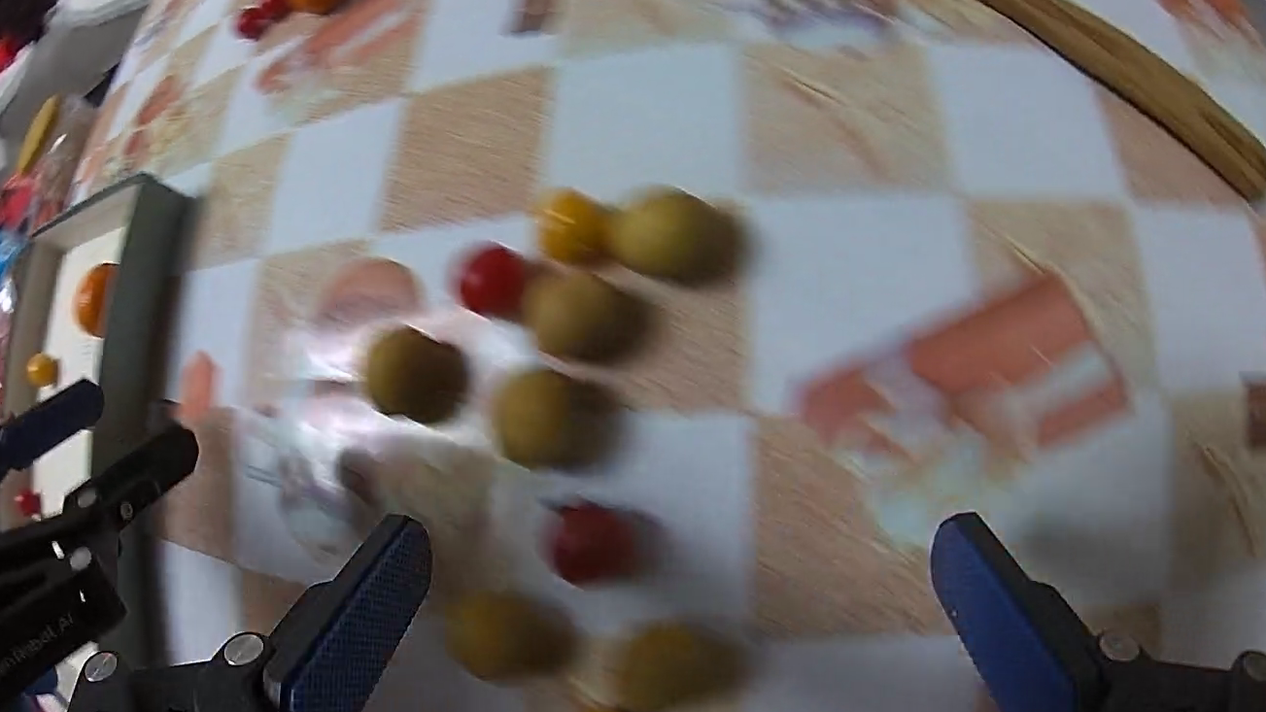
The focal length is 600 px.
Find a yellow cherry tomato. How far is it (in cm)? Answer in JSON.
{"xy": [572, 223], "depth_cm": 16.3}
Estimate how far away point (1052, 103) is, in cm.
16.5
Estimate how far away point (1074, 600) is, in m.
0.133
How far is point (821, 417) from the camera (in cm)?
15.8
